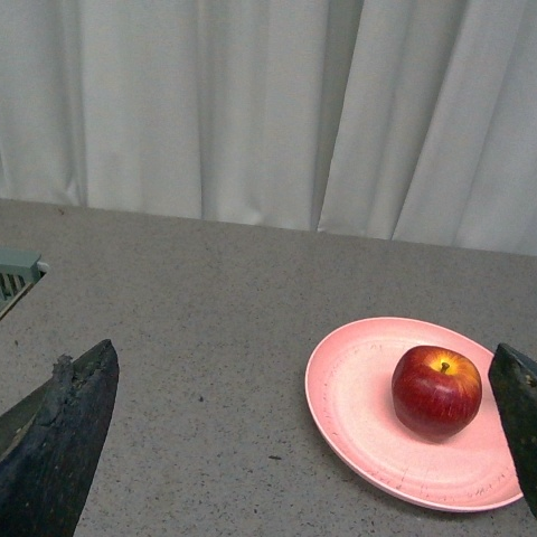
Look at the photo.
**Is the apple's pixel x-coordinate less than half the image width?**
No

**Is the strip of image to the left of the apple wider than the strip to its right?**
Yes

